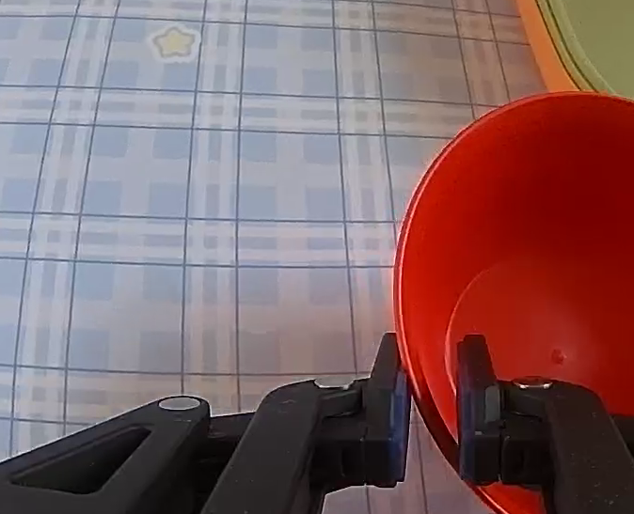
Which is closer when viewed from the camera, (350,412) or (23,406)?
(350,412)

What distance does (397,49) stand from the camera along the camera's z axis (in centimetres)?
27.2

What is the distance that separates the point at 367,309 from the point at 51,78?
144 mm

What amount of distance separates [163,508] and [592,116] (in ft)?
0.446

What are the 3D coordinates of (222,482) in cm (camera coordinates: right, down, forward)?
(-1.1, 2.6, 7.9)

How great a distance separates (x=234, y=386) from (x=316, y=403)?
0.113m

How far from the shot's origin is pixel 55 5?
26.0 centimetres

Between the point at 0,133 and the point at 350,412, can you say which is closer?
the point at 350,412

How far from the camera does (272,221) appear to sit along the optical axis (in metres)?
0.234

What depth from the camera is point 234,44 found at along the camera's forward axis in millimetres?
264

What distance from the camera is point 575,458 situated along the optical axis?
79mm

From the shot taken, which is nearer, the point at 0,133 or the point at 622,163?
the point at 622,163

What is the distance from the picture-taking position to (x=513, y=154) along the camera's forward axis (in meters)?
0.162

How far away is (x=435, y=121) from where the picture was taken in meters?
0.259

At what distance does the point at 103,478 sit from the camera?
84 mm

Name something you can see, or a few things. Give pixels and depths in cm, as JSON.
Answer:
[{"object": "red bowl", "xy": [593, 262], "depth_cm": 18.1}]

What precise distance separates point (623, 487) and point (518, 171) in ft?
0.349

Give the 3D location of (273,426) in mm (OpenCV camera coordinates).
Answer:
(-6, 23, 92)
